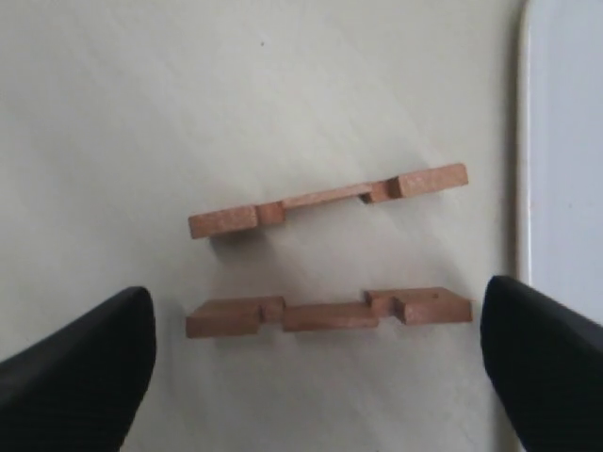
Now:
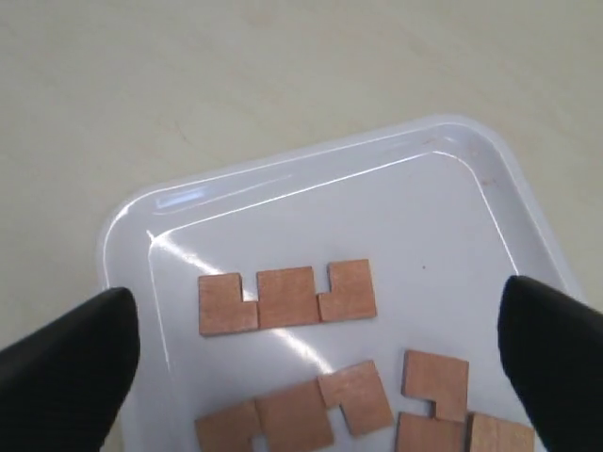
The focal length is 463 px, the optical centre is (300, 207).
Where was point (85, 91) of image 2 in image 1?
out of view
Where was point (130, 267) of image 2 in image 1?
[551, 58]
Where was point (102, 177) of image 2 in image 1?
out of view
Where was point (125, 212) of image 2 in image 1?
out of view
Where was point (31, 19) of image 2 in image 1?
out of view
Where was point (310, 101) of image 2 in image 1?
out of view
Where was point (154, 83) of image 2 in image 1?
out of view
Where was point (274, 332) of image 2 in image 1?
out of view
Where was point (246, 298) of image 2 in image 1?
out of view
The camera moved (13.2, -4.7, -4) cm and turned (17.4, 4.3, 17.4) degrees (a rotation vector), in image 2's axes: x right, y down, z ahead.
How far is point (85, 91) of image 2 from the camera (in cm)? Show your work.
In image 1: out of view, so can't triangulate
Depth ~ 23.9 cm
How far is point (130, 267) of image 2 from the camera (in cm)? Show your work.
In image 1: (551, 58)
Lens distortion: small
Without the rotation = (551, 58) rotated by (-17.4, -4.3, -17.4) degrees = (463, 148)
Shift in x = 463 - 130 = 333 px
Pixels from centre = 463 - 300 = 163 px
Depth = (focal length * move right - pixels from centre * move ahead) / shift = (463 * 13.2 - 163 * (-4)) / 333 = (6111.6 - (-652)) / 333 = 6763.6 / 333 = 20.3 cm
